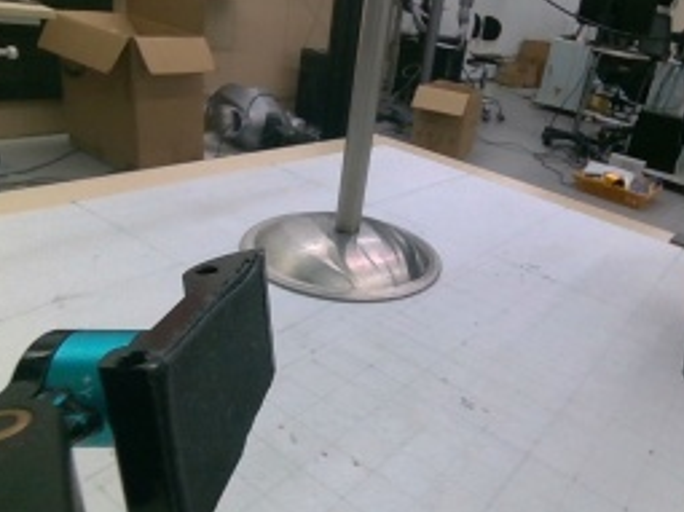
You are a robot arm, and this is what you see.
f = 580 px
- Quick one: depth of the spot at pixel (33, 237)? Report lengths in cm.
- ~41 centimetres
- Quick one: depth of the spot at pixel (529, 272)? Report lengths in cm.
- ~45 centimetres
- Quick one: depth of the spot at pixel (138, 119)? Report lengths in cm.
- ~221 centimetres
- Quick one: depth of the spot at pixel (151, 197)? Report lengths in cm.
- ~50 centimetres
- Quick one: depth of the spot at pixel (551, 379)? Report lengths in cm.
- ~32 centimetres
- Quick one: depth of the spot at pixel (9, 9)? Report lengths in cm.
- ~142 centimetres
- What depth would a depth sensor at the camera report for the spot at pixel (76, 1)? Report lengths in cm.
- ~250 centimetres
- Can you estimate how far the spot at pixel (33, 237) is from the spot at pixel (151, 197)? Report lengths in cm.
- ~10 centimetres
